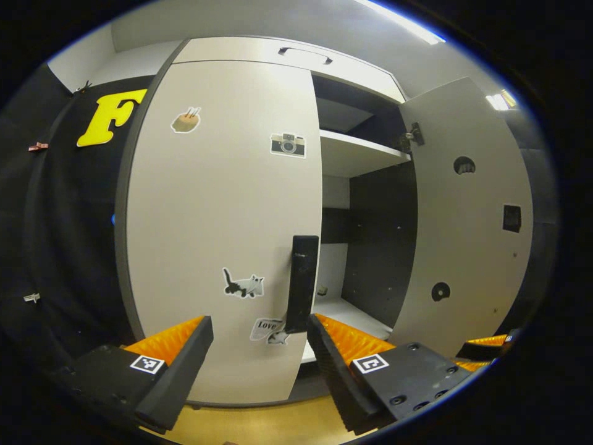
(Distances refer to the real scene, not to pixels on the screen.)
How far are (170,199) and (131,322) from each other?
0.215 metres

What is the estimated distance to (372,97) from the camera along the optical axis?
0.342 meters

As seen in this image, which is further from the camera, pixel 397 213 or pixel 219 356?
pixel 397 213

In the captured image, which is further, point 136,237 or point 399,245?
point 399,245

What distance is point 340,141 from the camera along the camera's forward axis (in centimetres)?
32.5

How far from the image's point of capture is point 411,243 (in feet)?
1.265

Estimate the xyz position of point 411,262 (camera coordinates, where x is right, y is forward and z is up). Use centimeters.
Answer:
(26.0, 38.1, -9.6)

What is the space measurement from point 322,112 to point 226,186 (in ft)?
1.344

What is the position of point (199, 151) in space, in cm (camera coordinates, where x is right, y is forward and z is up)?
(-11.6, 20.8, 10.2)

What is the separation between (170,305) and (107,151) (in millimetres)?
684

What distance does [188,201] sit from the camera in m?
0.205

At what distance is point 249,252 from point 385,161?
0.384 m

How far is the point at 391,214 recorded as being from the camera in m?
0.455

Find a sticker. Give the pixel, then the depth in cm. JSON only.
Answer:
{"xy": [268, 329], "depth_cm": 24.3}

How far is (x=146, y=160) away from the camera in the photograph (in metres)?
0.184

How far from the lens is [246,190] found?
0.749 feet

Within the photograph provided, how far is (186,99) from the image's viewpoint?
19.7 cm
